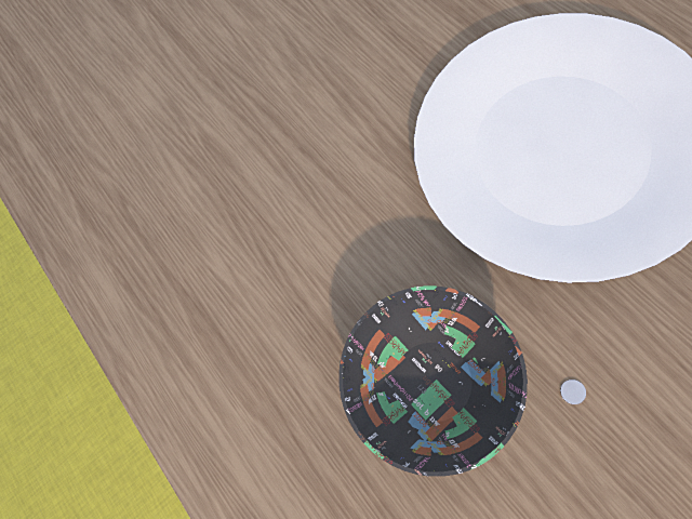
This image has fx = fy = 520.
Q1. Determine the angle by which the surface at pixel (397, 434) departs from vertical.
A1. Approximately 36 degrees

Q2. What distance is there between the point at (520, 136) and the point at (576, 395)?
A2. Approximately 22.1 centimeters

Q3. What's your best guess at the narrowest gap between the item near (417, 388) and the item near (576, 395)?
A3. Approximately 4.9 centimeters

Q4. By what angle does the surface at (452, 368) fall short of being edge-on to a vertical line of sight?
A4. Approximately 90 degrees

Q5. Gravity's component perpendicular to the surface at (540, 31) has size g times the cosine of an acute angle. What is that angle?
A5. Approximately 20 degrees

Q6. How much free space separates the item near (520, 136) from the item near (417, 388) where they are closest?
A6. Approximately 4.7 centimeters

